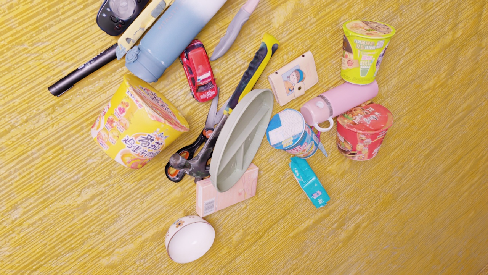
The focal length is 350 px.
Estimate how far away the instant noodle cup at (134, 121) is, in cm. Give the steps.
Edge pixels: (123, 77), (189, 130)
Real span across the view: about 14.3 cm
Span in pixels = sqrt((189 - 123)^2 + (130 - 77)^2) = 85 px
Distance = focal length * real span / span in pixels = 350 * 14.3 / 85 = 58.9 cm
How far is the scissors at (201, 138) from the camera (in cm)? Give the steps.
Edge pixels: (230, 96), (174, 182)
Real span across the view: about 21.5 cm
Span in pixels = sqrt((230 - 174)^2 + (182 - 96)^2) = 103 px
Distance = focal length * real span / span in pixels = 350 * 21.5 / 103 = 73.1 cm
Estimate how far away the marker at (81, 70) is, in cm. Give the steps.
Edge pixels: (49, 91), (117, 45)
Real span across the view: about 13.3 cm
Span in pixels = sqrt((117 - 49)^2 + (91 - 45)^2) = 82 px
Distance = focal length * real span / span in pixels = 350 * 13.3 / 82 = 56.8 cm
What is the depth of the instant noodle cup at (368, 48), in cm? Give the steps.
Edge pixels: (367, 20), (367, 84)
Real span across the view: about 14.7 cm
Span in pixels = 84 - 20 = 64 px
Distance = focal length * real span / span in pixels = 350 * 14.7 / 64 = 80.4 cm
